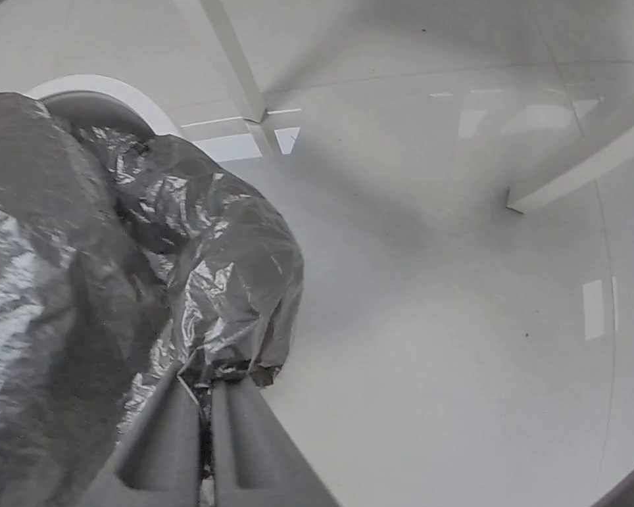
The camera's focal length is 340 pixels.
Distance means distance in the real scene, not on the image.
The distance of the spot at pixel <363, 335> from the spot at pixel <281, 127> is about twenty-six centimetres.
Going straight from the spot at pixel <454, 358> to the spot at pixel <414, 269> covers eleven centimetres.
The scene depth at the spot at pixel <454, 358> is thirty-nine centimetres.
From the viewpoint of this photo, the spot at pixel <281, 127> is forty-one centimetres away.
